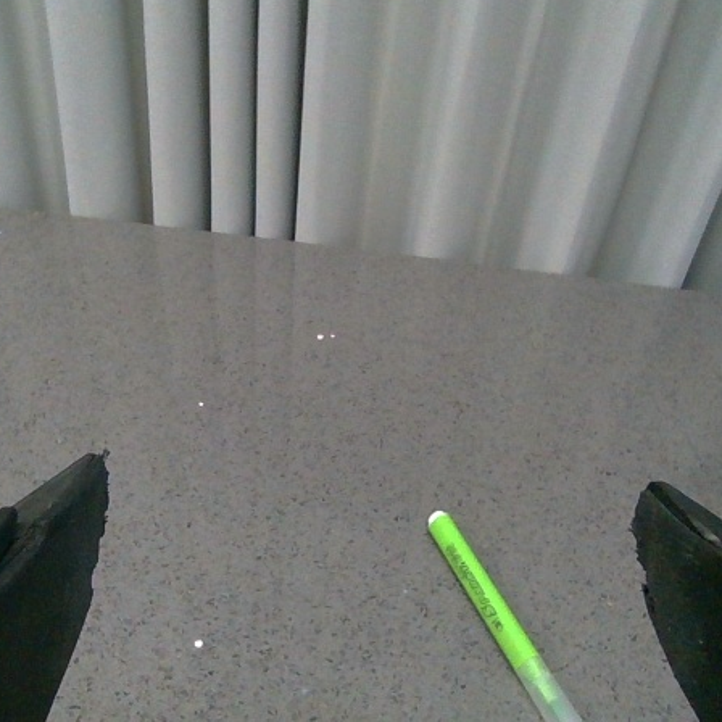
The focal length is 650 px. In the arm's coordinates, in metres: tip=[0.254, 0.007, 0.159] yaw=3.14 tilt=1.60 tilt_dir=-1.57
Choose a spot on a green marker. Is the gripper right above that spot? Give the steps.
Green marker: at (531, 661)
Where the gripper would land: below the image
Error right in the image ≈ 0.105 m
Error up in the image ≈ 0.121 m
Image right, in the arm's axes = (cos(yaw), sin(yaw)) = (cos(3.14), sin(3.14)) = (-1.000, 0.002)
Image up, in the arm's axes = (-sin(yaw), cos(yaw)) = (-0.002, -1.000)
Move = error right × image right + error up × image up = 0.105 × (-1.000, 0.002) + 0.121 × (-0.002, -1.000) = (-0.105, -0.121) m
Goal = tip + move = (0.254, 0.007) + (-0.105, -0.121) = (0.149, -0.114) m
Distance to move = √((-0.105)² + (-0.121)²) = 0.160 m
Lined up (within 0.02 m)? 0.160 ≥ 0.02, so no
